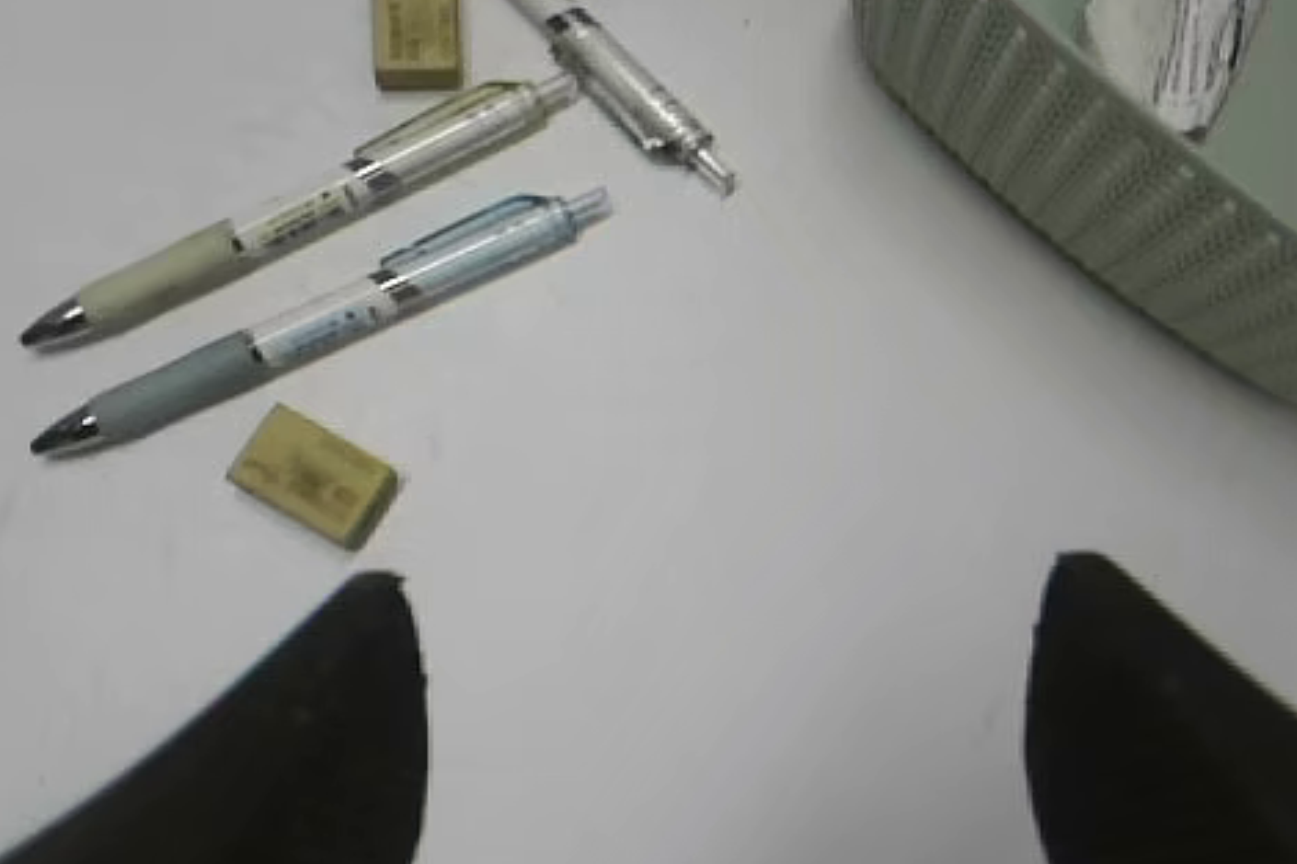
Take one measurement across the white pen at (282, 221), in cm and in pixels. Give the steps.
True span ≈ 14.4 cm
Opposite edges: (37, 347), (568, 75)
Apparent span = √((568 − 37)² + (347 − 75)²) = 597 px
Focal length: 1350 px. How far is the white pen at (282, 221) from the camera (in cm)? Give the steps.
Depth = focal length × true span ÷ apparent span = 1350 × 14.4 ÷ 597 = 32.6 cm
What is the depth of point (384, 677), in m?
0.11
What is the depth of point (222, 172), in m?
0.34
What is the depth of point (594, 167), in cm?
35.2
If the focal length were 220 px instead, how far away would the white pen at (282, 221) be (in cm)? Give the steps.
Depth = focal length × true span ÷ apparent span = 220 × 14.4 ÷ 597 = 5.3 cm
